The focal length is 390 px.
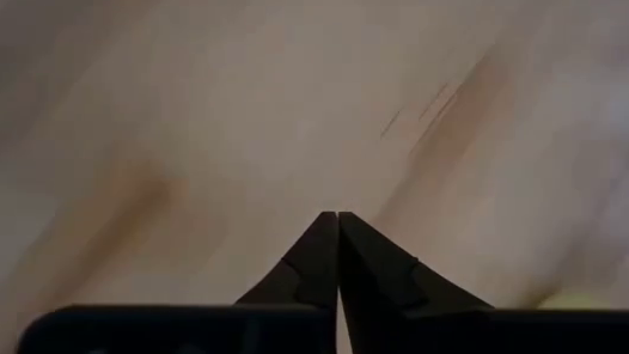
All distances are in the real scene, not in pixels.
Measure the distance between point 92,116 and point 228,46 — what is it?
0.048 m

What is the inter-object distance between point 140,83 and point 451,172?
0.453ft

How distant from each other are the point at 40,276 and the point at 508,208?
0.206 m

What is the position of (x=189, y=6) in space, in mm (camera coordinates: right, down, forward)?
(-40, -55, 122)

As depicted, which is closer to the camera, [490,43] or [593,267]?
[490,43]

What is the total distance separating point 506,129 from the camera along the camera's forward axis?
199 mm

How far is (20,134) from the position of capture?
0.343 feet

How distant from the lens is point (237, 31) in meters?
0.130

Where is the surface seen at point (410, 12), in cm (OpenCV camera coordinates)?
(4.1, -7.0, 16.3)

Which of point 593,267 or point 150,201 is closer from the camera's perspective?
point 150,201

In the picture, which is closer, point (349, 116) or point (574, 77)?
point (349, 116)

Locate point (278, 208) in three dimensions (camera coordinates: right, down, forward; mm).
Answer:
(-14, 12, 144)

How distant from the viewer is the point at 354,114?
15.5cm

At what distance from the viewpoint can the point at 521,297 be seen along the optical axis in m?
0.219

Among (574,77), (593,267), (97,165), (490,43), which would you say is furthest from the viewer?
(593,267)

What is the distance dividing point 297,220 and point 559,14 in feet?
0.608

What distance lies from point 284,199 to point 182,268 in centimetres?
4.3

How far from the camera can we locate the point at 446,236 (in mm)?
186

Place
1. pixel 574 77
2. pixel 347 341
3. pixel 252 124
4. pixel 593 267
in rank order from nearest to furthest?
pixel 252 124 → pixel 347 341 → pixel 574 77 → pixel 593 267

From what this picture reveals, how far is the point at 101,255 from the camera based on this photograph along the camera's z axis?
0.385 feet

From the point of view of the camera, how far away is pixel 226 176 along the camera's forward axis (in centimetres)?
13.3

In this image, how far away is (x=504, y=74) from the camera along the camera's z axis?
0.636 ft

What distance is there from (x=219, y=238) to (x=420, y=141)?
96mm
